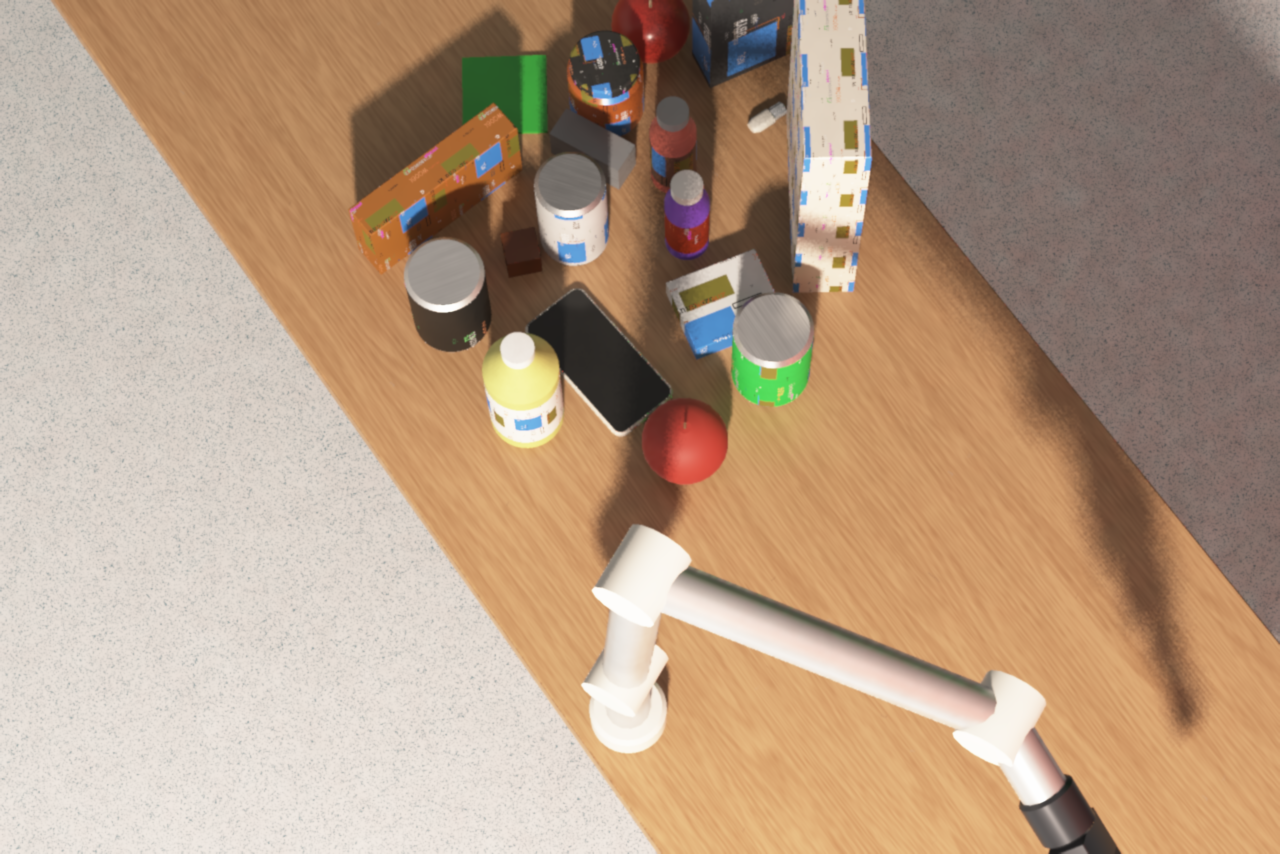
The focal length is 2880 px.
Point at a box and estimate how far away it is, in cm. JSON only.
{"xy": [827, 142], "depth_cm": 246.9}
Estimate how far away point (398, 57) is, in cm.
283.6
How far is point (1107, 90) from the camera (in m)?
3.536
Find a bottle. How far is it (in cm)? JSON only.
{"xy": [687, 216], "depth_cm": 266.8}
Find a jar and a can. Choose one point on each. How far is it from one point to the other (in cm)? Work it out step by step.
Jar: pixel (606, 81), depth ≈ 271.4 cm
Can: pixel (572, 208), depth ≈ 264.4 cm
Gap across the image ≈ 12.8 cm
Depth gap = 271.4 − 264.4 = 7.0 cm
Distance = √(gap across the image² + depth gap²) = √(12.8² + 7.0²) = 14.6 cm
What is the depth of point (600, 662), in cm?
244.6
